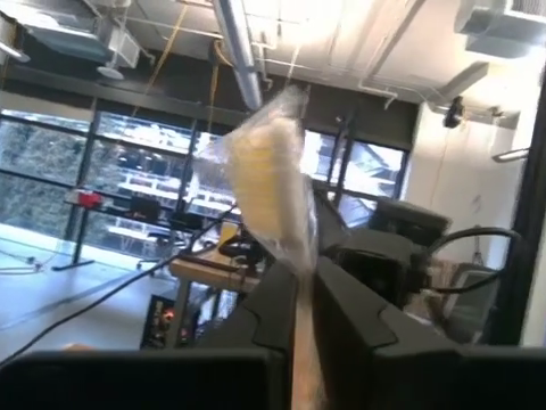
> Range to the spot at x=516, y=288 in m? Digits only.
0.56
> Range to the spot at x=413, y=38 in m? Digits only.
3.48
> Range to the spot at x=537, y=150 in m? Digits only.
0.57
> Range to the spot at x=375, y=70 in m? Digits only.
4.00
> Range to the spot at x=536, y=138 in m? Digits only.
0.57
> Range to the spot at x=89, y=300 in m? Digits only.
3.39
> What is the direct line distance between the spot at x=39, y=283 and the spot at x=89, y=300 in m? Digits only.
0.61
